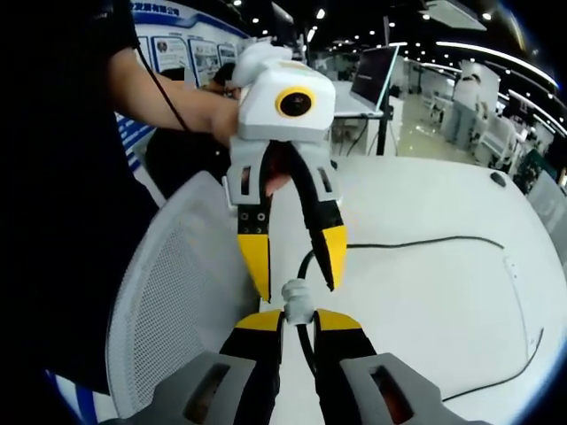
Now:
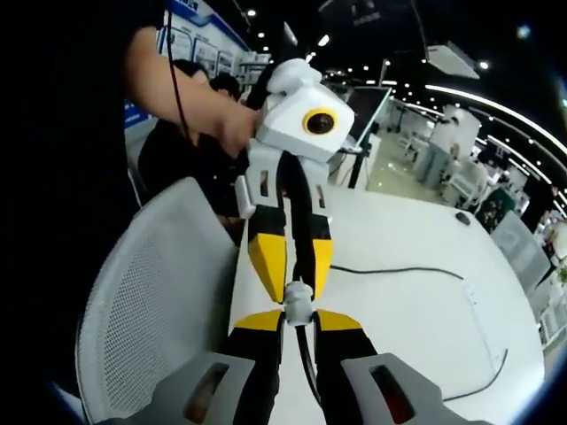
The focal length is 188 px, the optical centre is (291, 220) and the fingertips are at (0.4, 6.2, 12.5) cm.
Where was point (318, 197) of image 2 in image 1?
[322, 182]
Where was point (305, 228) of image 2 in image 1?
[313, 217]
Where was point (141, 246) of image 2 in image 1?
[161, 248]
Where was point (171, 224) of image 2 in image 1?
[189, 221]
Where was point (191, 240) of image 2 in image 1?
[213, 233]
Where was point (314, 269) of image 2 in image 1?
[329, 258]
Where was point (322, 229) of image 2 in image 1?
[331, 216]
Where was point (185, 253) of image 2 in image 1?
[208, 247]
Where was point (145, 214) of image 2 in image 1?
[161, 218]
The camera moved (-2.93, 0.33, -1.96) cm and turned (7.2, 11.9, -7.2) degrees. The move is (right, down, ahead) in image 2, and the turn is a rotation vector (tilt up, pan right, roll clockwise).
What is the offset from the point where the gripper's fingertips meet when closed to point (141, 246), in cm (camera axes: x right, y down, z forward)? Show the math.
In image 1: (161, 248)
Lens distortion: too large to triangulate
Depth by eye: about 18.6 cm
Right of the camera: about -19.7 cm
Down from the camera: about 3.5 cm
From the fingertips = (right, down, depth) - fingertips = (-19.7, 3.5, 18.6) - (0.4, 6.2, 12.5) = (-20.1, -2.7, 6.1) cm
Would closing now pinch that exact spot? no
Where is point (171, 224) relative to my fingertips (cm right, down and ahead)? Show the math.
In image 1: (189, 221)
Lens distortion: too large to triangulate
Depth by eye: about 24.3 cm
Right of the camera: about -18.3 cm
Down from the camera: about 0.7 cm
From the fingertips = (right, down, depth) - fingertips = (-18.3, 0.7, 24.3) - (0.4, 6.2, 12.5) = (-18.7, -5.5, 11.8) cm
Would closing now pinch that exact spot? no
